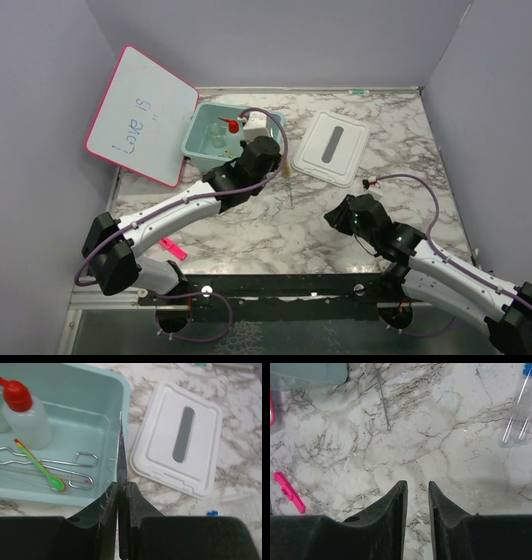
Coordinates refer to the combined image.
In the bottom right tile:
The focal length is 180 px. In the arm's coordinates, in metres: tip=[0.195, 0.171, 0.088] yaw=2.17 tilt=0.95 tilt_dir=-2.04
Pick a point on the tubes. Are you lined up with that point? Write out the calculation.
Tubes: pixel (519, 404)
Spot straight below the gripper: (455, 473)
Offset right in the image ≈ 0.066 m
Offset up in the image ≈ 0.071 m
Image right, in the arm's axes = (cos(yaw), sin(yaw)) = (cos(2.17), sin(2.17)) = (-0.564, 0.826)
Image up, in the arm's axes = (-sin(yaw), cos(yaw)) = (-0.826, -0.564)
Move = offset right × image right + offset up × image up = 0.066 × (-0.564, 0.826) + 0.071 × (-0.826, -0.564) = (-0.096, 0.014) m
Target = tip + move = (0.195, 0.171) + (-0.096, 0.014) = (0.099, 0.185) m
Distance to move = √((-0.096)² + 0.014²) = 0.097 m
Lined up (within 0.02 m)? 0.097 ≥ 0.02, so no
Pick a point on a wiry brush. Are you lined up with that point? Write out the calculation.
Wiry brush: pixel (383, 400)
Spot straight below the gripper: (455, 473)
Offset right in the image ≈ -0.111 m
Offset up in the image ≈ 0.101 m
Image right, in the arm's axes = (cos(yaw), sin(yaw)) = (cos(2.17), sin(2.17)) = (-0.564, 0.826)
Image up, in the arm's axes = (-sin(yaw), cos(yaw)) = (-0.826, -0.564)
Move = offset right × image right + offset up × image up = -0.111 × (-0.564, 0.826) + 0.101 × (-0.826, -0.564) = (-0.021, -0.149) m
Target = tip + move = (0.195, 0.171) + (-0.021, -0.149) = (0.174, 0.022) m
Distance to move = √((-0.021)² + (-0.149)²) = 0.150 m
Lined up (within 0.02 m)? 0.150 ≥ 0.02, so no
